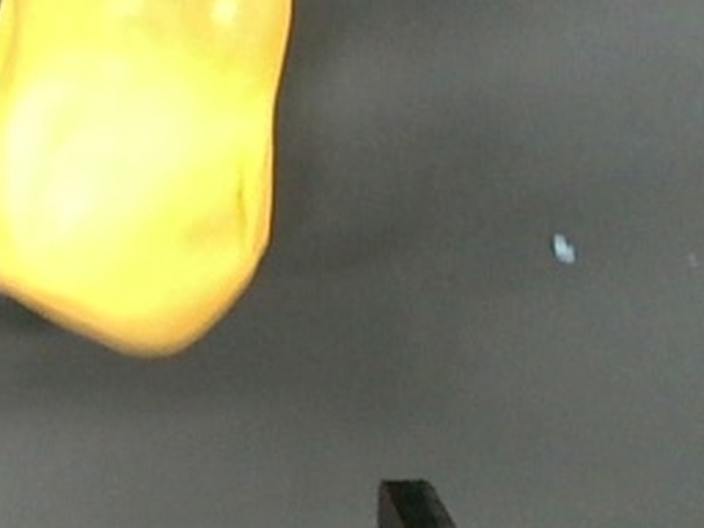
**Would the potato at pixel (130, 108) be more than 0.4 m from the camera in this shot?**
no

**Tell me the distance between the surface at (369, 433) and the potato at pixel (130, 108). Answer in a sentence.**
It's about 0.123 m.

**How far apart, point to point, are the surface at (279, 301) and the surface at (628, 452)? Tell me briefly.**
Looks like 0.103 m.

**What's the camera depth reading for the surface at (411, 158)? Tell me briefly.**
0.250 m from the camera.

**How far does the surface at (144, 177) lie from the point of view of this shot? Answer in a sentence.**
Its depth is about 0.184 m.

**In this picture, how far from the camera is the surface at (628, 452)? Tell me briefly.**
Maybe 0.295 m.

**How far into the scene is the surface at (171, 103), counting from the camera? Tell me briefly.**
Approximately 0.182 m.

**What depth would a depth sensor at the camera report for the surface at (171, 411)? Tell me briefly.**
Somewhere near 0.258 m.

